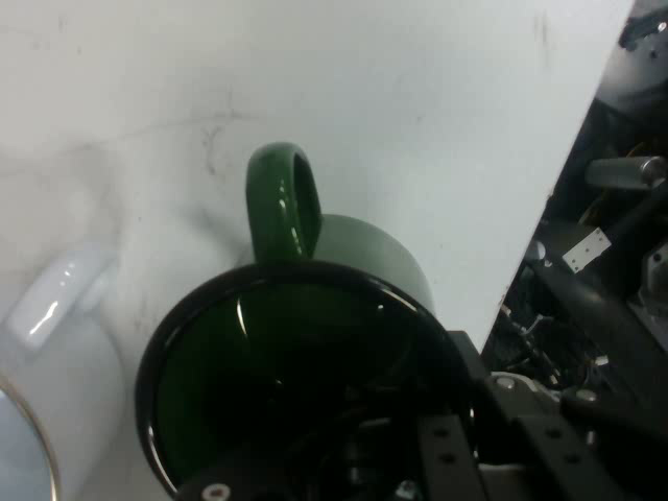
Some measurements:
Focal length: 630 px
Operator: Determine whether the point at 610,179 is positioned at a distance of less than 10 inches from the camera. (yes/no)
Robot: no
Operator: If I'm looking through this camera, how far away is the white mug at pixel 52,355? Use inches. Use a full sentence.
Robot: The white mug at pixel 52,355 lies at roughly 9.5 inches from the camera.
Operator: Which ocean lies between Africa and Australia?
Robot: The Indian Ocean lies between Africa and Australia.
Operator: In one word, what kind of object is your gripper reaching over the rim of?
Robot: Mug
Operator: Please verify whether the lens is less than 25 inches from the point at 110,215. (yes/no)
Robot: yes
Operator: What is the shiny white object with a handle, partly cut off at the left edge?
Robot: It is a white mug.
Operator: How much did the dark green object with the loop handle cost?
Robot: I can't tell its price.
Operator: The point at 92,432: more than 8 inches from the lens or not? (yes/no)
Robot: yes
